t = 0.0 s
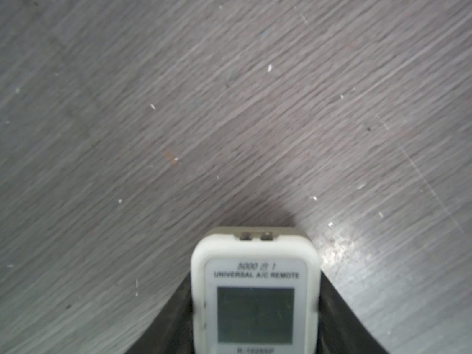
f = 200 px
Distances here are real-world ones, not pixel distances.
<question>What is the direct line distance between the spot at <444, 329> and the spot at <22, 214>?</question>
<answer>0.216 metres</answer>
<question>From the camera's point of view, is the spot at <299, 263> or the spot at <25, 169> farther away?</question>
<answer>the spot at <25, 169></answer>
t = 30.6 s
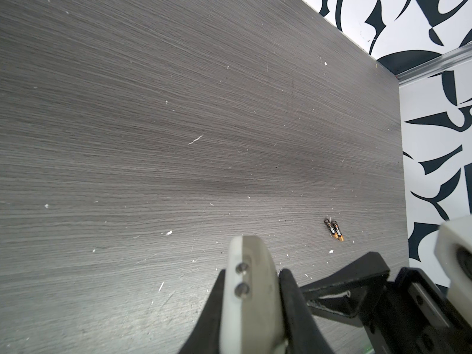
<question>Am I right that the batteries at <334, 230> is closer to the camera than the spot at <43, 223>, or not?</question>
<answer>no</answer>
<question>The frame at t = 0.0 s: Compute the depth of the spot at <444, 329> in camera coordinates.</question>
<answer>0.094 metres</answer>
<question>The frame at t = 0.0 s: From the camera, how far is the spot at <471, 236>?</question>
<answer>0.085 metres</answer>
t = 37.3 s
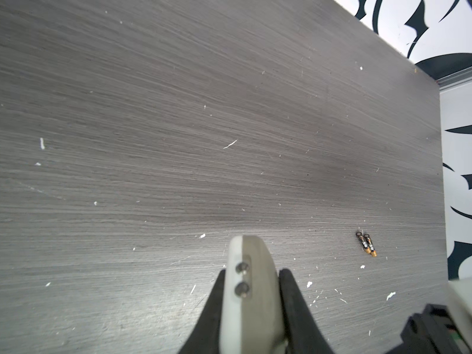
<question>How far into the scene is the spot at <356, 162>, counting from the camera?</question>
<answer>0.379 metres</answer>
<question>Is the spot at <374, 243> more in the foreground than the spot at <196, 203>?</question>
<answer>no</answer>
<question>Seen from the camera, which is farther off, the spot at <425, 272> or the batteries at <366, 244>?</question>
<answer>the spot at <425, 272></answer>
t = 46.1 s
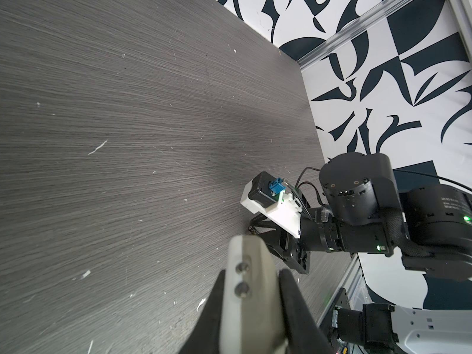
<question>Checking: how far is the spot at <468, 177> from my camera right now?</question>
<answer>0.493 metres</answer>
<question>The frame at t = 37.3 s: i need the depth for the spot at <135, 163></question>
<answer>0.229 metres</answer>
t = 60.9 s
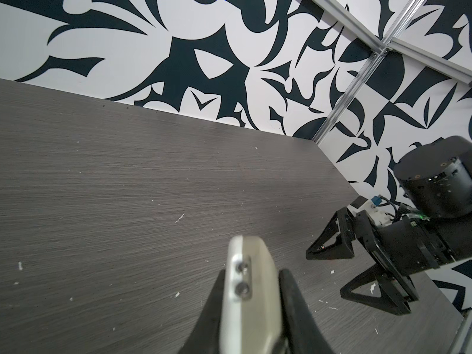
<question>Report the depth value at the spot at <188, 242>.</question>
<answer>0.345 metres</answer>
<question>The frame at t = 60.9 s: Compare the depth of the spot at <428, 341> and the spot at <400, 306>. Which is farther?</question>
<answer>the spot at <428, 341></answer>
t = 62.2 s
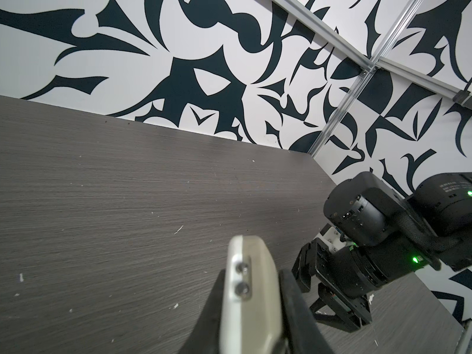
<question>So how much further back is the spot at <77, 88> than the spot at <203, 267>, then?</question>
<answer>0.153 metres</answer>
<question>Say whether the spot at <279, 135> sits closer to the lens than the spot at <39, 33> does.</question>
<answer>no</answer>
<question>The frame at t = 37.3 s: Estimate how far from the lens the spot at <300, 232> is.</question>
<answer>0.314 metres</answer>
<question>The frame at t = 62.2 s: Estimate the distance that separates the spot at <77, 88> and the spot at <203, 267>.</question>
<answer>0.489 metres</answer>
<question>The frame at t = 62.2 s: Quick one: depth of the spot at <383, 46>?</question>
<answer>0.688 metres</answer>
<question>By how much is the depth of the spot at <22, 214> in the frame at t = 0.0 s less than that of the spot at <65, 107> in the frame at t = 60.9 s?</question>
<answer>0.334 metres</answer>
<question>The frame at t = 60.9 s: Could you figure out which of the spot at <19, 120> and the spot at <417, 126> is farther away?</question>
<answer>the spot at <417, 126></answer>
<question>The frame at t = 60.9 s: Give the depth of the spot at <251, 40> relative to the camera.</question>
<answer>0.553 metres</answer>
